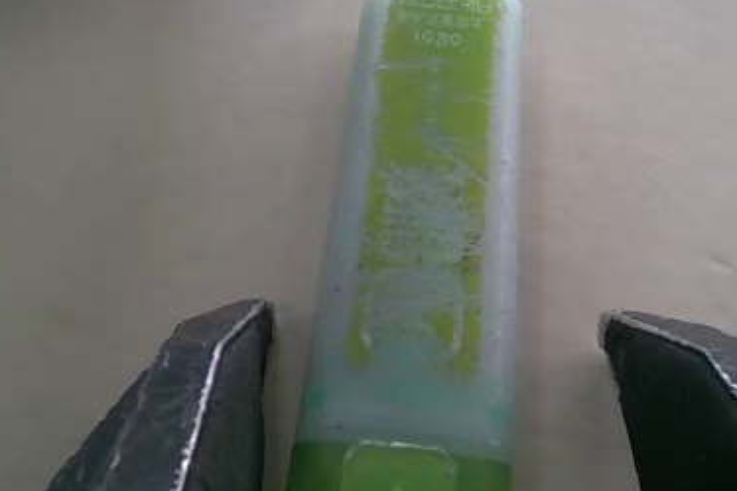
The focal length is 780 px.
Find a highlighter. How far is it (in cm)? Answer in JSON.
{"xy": [414, 326], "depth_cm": 9.2}
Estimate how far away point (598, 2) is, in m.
0.14
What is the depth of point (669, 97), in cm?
13.3
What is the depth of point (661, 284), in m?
0.11
